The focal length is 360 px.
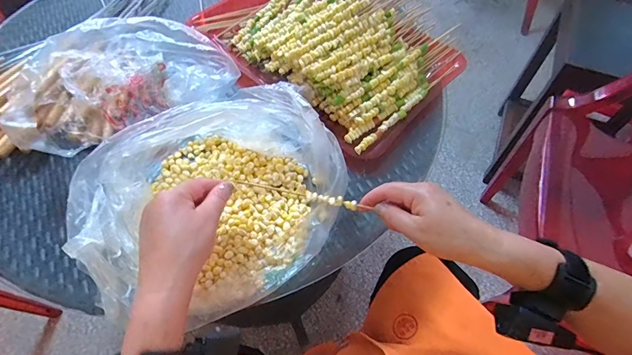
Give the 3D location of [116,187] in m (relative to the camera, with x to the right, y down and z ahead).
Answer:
(-0.229, 0.011, 0.411)

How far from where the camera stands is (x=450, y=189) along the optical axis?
4.295 feet

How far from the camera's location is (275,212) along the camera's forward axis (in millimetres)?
443

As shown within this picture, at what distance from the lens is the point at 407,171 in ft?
1.67

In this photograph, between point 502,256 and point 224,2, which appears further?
point 224,2

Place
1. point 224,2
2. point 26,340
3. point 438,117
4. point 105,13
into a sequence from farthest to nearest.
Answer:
point 438,117 > point 26,340 > point 224,2 > point 105,13

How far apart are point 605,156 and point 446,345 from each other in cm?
71.7

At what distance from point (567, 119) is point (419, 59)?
0.54m

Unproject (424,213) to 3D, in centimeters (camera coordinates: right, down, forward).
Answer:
(10.4, 3.5, 34.3)

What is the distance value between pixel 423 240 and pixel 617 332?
7.72 inches

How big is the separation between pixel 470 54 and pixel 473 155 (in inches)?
23.04

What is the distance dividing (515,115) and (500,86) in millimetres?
285

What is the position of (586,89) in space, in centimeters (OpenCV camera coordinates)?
(66.0, -21.6, 87.4)

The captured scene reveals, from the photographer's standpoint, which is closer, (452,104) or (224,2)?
(224,2)

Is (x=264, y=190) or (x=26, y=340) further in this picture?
(x=26, y=340)

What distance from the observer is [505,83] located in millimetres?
1591

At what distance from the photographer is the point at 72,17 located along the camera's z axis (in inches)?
26.44

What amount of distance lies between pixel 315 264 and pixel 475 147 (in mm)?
1153

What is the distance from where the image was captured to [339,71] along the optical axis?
1.679 feet

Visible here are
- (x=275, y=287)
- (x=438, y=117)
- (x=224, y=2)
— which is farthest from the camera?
(x=438, y=117)

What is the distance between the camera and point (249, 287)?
0.40m

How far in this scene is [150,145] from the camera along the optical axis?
0.41m

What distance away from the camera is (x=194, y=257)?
0.30 m
